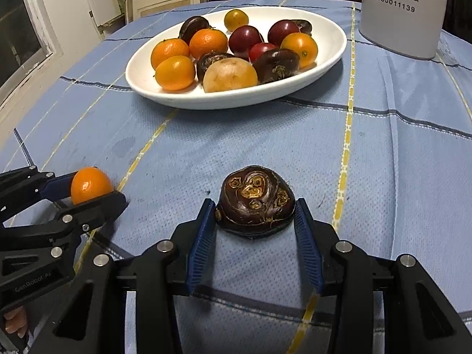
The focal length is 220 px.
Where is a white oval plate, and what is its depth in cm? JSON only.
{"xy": [329, 36], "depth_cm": 23.0}
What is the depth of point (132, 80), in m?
0.191
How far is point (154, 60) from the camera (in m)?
0.214
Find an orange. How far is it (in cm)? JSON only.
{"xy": [170, 47], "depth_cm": 21.1}
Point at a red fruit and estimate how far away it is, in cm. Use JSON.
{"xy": [247, 36], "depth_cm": 21.3}
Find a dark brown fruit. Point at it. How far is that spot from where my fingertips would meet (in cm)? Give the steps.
Where the fingertips would meet: at (257, 209), depth ≈ 12.9 cm
Dark brown fruit: at (254, 205), depth ≈ 11.0 cm
Forward = object depth − fingertip depth = 11.0 − 12.9 = -1.9 cm
Right of the fingertips ≈ -0.1 cm
Down from the fingertips ≈ -0.7 cm
Total distance = √(forward² + right² + down²) = √((-1.9)² + (-0.1)² + (-0.7)²) = 2.0 cm
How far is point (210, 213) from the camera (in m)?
0.109
